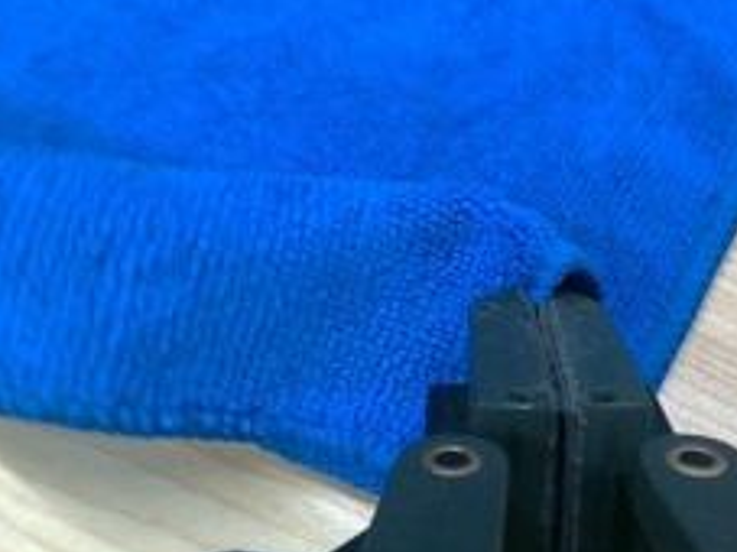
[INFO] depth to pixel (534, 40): 15.6 cm.
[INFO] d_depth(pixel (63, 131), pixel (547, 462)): 9.9 cm.
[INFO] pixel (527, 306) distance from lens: 9.7 cm.
